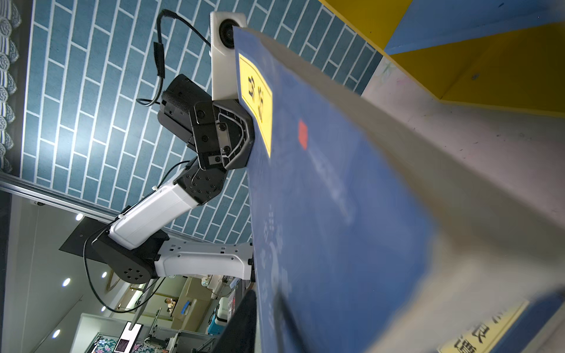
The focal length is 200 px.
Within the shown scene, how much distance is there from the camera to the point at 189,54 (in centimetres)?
54.8

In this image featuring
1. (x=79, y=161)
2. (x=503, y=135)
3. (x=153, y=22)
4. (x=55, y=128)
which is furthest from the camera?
(x=79, y=161)

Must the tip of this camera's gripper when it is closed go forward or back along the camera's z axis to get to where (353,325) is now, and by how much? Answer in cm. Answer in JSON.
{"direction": "back", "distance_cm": 3.1}

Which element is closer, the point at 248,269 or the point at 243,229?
the point at 248,269

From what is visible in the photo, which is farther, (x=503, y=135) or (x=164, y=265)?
(x=164, y=265)

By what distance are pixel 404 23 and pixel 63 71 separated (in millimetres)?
785

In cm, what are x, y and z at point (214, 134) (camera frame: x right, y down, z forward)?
(-7.9, -5.0, 21.4)

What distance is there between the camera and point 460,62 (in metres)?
0.30

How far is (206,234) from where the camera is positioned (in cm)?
76.4

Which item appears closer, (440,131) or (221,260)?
(440,131)

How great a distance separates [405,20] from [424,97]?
162mm

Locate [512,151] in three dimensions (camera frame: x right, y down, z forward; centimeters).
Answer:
(26.1, -3.7, 23.0)

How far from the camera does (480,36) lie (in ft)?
0.54

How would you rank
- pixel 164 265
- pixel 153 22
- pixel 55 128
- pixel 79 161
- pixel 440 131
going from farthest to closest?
pixel 79 161
pixel 55 128
pixel 153 22
pixel 164 265
pixel 440 131

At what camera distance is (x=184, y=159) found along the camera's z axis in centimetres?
65.2

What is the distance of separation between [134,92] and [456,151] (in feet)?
2.48

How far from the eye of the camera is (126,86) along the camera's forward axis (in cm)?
55.2

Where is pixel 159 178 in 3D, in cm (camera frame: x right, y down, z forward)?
(-42.7, -2.0, 66.2)

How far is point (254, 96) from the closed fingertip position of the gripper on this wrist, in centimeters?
12.0

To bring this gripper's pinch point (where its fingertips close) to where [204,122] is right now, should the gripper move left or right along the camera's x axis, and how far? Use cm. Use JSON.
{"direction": "left", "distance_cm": 8.5}

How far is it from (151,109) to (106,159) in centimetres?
21.1

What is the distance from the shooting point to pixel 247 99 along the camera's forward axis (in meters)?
0.17

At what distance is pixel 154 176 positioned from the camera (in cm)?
65.7

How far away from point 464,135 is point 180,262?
51.8 cm

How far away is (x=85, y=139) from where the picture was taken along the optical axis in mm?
587

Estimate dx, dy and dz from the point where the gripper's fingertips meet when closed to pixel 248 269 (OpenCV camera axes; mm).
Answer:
(-79, 117, 324)

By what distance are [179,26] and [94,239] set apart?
0.51 meters
